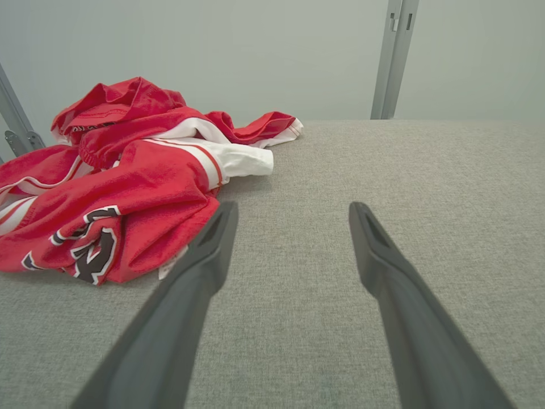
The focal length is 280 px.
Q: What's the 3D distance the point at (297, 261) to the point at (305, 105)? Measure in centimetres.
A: Straight line: 62.7 centimetres.
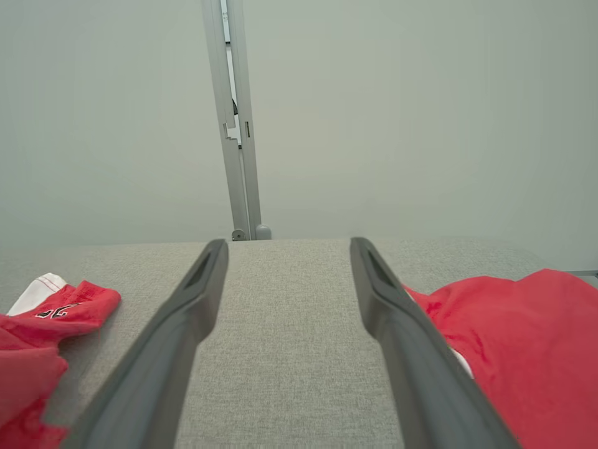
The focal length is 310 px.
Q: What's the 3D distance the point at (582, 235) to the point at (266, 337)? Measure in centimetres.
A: Straight line: 96.2 centimetres.
